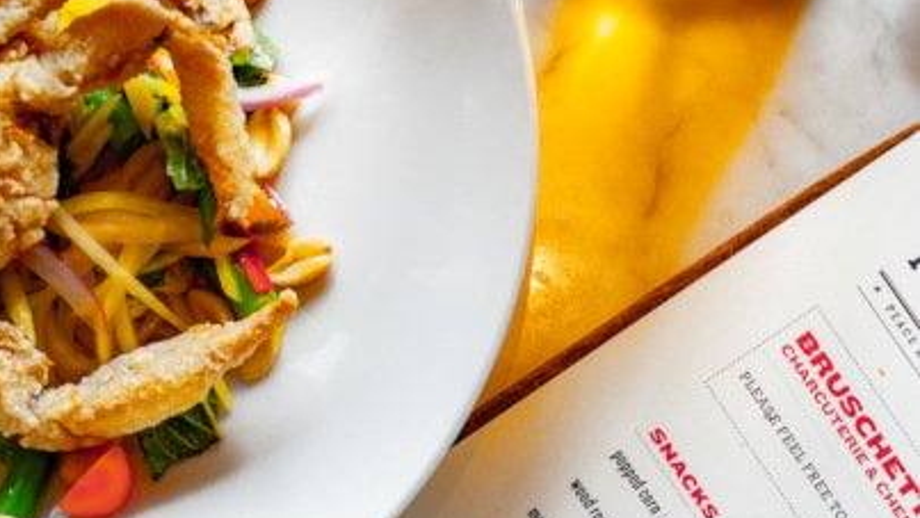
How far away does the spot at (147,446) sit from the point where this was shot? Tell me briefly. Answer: About 43.6 cm.
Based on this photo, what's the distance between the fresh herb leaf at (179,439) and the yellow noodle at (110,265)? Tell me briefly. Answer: It's about 4.1 cm.
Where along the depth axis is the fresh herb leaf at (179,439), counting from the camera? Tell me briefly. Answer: Roughly 43.5 cm.
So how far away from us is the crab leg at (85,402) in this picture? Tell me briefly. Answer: About 41.8 cm.
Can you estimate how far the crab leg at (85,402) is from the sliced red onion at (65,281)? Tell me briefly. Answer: Approximately 3.0 cm.
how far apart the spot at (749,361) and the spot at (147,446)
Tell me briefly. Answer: About 14.1 cm, straight-line.
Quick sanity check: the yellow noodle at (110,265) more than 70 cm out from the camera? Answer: no
